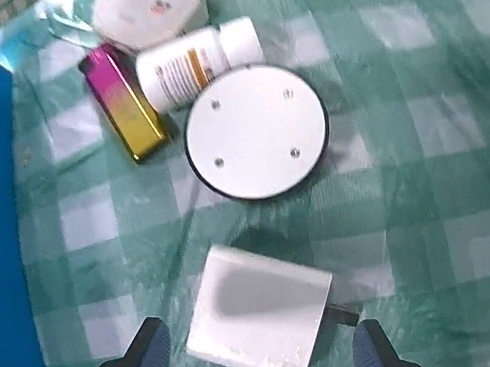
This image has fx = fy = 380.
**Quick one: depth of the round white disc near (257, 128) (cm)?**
15.1 cm or so.

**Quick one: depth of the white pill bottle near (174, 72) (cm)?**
15.8 cm or so.

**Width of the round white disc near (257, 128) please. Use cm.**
About 5.8 cm across.

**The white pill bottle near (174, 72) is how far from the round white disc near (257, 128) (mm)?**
Estimated: 48 mm.

